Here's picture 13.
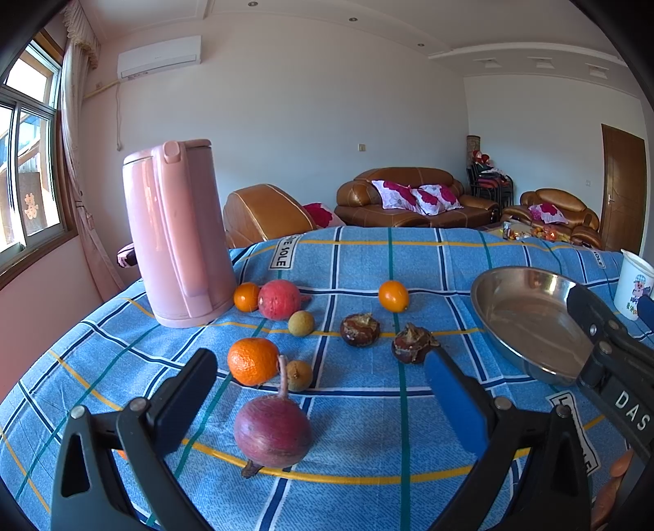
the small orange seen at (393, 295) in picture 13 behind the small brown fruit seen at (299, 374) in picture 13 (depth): 8.9 centimeters.
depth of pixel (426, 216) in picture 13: 223.5 centimeters.
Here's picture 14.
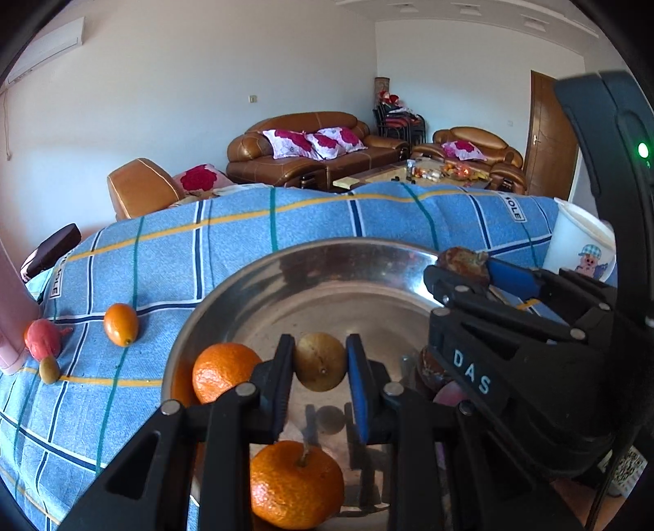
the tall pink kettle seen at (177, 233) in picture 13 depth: 19.5 centimeters.
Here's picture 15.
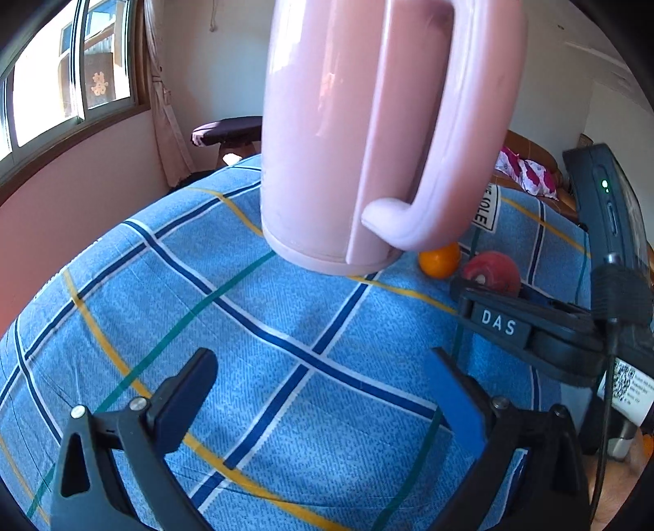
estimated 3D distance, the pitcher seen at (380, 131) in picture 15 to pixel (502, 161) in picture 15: 233.4 centimeters.
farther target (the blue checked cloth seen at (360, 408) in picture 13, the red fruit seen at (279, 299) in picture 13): The red fruit.
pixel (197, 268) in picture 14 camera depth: 21.9 centimeters.
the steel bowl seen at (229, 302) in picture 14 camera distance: 17.8 centimeters.
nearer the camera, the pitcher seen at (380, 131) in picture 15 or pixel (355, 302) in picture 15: The pitcher seen at (380, 131) in picture 15.
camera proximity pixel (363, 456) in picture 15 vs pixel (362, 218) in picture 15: Pixel (363, 456) in picture 15.
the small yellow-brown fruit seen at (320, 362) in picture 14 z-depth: 10.1 centimeters.
